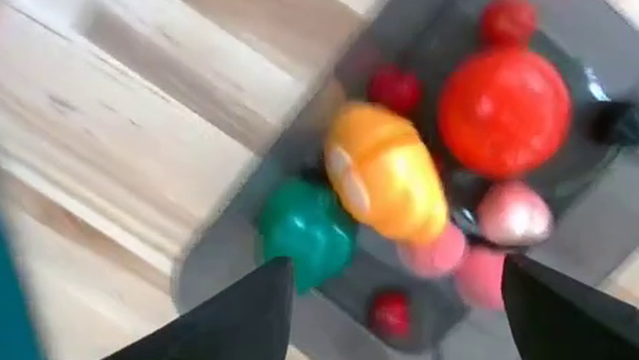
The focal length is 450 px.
[request] Tell me how far into the scene pixel (x=292, y=90) sits, measured from the camera. Report lengths in mm.
[reply] 234 millimetres.
[request] Between pixel (x=621, y=341) and the red ball located at (x=504, y=105), which is at greater depth?
[reply] The red ball located at (x=504, y=105).
[request] So how far away from us is the dark berry located at (x=624, y=122) in this picture in mm?
[reply] 191 millimetres.
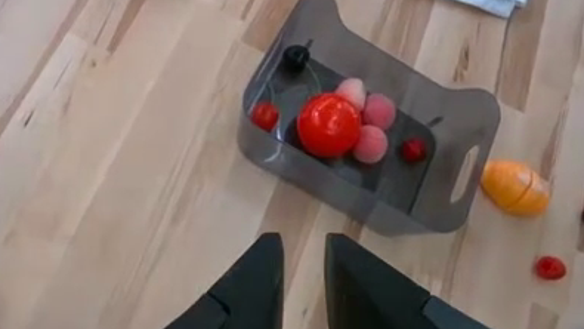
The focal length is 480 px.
[request] Tell me how far into the scene pixel (x=389, y=217) sits, measured from the camera. Report lengths in mm.
[reply] 391 millimetres.
[request] Between pixel (x=577, y=246) and pixel (x=12, y=107), which is at greater depth?
[reply] Pixel (x=577, y=246).
[request] So how far away from us is pixel (x=467, y=116) in this picture in mm?
[reply] 438 millimetres.
